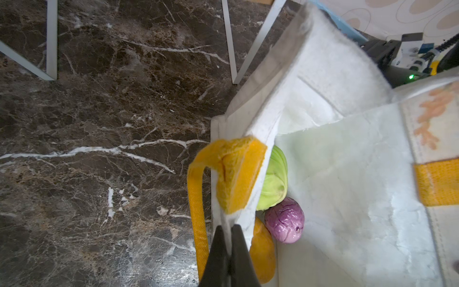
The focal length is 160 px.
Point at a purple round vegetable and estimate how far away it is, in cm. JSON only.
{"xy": [284, 217], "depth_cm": 23.4}
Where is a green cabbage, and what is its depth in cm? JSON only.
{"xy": [275, 183], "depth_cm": 22.2}
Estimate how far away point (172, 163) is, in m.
0.263
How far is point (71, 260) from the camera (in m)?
0.210
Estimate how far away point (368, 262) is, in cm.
20.3
